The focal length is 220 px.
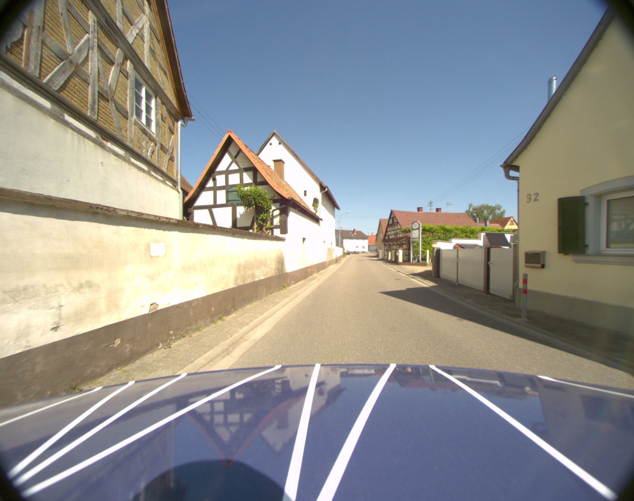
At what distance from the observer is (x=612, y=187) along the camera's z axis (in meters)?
4.10

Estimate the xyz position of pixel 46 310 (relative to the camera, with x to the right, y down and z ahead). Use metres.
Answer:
(-2.51, 0.53, 2.06)

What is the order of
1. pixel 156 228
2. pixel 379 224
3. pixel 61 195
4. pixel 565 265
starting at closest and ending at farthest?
pixel 156 228, pixel 61 195, pixel 565 265, pixel 379 224

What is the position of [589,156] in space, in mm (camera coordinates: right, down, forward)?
(5323, -1892, 4376)

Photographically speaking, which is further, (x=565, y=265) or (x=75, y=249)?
(x=565, y=265)

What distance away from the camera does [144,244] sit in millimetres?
3058

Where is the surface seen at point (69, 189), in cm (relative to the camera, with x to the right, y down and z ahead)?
(-416, -106, 372)

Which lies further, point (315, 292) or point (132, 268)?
point (315, 292)

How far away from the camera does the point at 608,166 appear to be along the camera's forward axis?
4111mm

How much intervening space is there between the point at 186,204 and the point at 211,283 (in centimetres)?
661

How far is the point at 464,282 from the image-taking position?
31.1 ft

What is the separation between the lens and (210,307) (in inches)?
171

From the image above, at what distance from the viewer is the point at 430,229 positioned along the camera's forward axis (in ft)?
76.4

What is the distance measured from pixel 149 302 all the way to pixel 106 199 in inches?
117

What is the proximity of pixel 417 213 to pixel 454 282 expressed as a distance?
24101mm

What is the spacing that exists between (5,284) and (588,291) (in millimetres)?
8410

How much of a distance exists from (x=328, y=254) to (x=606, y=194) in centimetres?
1528

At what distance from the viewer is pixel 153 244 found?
3187 mm

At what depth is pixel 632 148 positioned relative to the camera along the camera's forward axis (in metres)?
3.83

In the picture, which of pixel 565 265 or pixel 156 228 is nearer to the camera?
pixel 156 228

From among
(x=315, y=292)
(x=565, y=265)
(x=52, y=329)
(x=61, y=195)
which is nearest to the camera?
(x=52, y=329)

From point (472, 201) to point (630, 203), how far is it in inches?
3365

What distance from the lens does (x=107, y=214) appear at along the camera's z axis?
14.9ft
